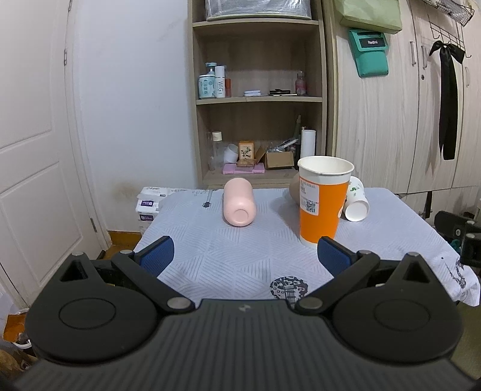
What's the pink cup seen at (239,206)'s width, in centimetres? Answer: 5.8 centimetres, roughly.
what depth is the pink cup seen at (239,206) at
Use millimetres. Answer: It's 390 millimetres away.
